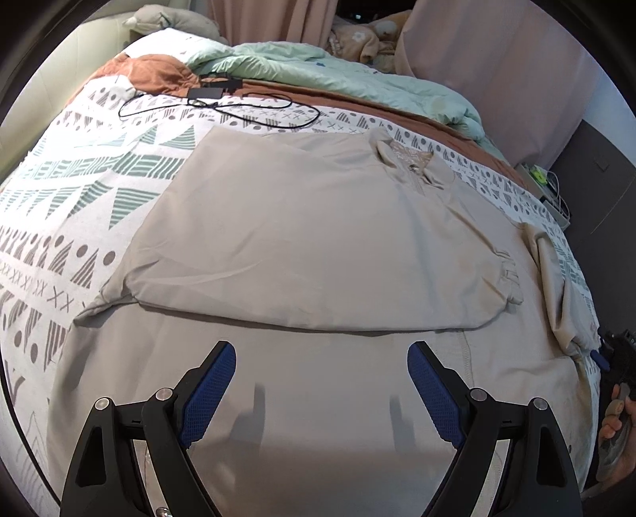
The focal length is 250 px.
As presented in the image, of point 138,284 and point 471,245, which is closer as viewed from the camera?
point 138,284

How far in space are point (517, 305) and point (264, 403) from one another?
337 millimetres

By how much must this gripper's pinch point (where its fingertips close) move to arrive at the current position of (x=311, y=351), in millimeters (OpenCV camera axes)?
(-6, 19, 40)

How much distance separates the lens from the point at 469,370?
0.186 metres

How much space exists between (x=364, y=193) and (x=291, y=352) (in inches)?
8.58

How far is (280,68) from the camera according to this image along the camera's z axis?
1.859 ft

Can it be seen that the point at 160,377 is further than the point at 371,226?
No

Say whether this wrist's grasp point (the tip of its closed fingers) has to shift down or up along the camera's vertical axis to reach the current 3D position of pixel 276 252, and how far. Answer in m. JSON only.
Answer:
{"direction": "up", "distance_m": 0.056}

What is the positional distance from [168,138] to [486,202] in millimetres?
619

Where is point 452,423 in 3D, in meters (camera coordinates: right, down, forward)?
(0.045, 0.049, 0.062)

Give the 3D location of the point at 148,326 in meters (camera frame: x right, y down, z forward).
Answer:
(-0.127, 0.037, 0.147)

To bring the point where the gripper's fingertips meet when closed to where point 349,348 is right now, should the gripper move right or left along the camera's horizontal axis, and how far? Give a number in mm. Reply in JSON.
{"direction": "right", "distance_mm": 23}

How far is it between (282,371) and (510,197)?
686 mm

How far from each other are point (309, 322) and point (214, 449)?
4.50 inches

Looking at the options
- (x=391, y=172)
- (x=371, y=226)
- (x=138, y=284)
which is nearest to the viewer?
(x=138, y=284)

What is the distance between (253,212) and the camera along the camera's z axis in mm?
235

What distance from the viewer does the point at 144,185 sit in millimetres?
235

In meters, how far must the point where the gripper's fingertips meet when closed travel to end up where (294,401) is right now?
0.051

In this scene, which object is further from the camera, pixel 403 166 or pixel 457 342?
pixel 403 166

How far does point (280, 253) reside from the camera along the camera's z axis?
0.214 meters

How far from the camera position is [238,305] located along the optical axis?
176 mm

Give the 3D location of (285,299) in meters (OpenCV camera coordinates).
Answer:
(-0.026, 0.018, 0.189)

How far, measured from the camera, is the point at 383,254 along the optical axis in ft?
0.796

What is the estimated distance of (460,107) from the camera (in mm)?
652

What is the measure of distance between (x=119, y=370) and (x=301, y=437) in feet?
0.440

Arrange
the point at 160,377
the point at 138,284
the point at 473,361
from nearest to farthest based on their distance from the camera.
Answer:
1. the point at 160,377
2. the point at 138,284
3. the point at 473,361

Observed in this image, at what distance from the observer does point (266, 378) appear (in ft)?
0.493
